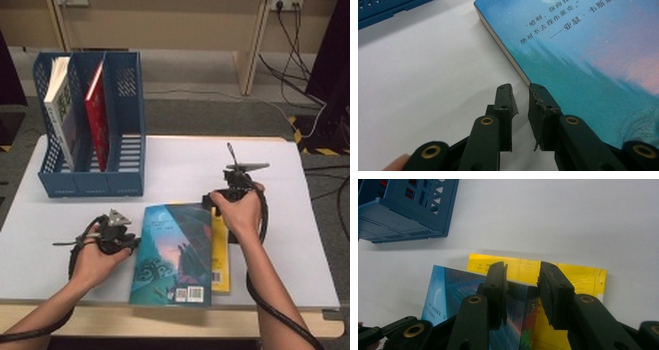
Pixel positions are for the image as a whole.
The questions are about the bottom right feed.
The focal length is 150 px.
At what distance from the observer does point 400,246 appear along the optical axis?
12.00 inches

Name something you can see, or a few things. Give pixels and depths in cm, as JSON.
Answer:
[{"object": "yellow book", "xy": [572, 275], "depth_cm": 13.3}]

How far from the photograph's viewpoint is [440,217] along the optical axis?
9.19 inches

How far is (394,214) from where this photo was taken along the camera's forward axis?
0.622ft

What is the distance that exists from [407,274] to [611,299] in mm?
305

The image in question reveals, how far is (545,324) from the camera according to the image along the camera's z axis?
0.442ft

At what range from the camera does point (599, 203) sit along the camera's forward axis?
15.0 centimetres

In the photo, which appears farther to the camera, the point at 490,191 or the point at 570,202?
the point at 490,191

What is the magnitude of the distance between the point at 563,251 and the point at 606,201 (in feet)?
0.203

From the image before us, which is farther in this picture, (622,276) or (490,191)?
(490,191)

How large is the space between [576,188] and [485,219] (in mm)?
118

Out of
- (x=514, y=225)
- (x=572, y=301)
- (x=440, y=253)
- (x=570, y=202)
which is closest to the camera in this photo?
(x=572, y=301)

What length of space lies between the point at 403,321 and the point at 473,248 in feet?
0.478

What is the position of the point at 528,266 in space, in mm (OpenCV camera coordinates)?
(20, 2, 152)

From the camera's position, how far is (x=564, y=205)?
167 millimetres

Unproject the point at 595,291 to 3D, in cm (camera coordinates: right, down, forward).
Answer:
(7.0, 2.2, 12.4)

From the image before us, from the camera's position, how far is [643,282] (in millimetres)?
123

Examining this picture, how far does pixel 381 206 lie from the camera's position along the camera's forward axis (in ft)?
0.561
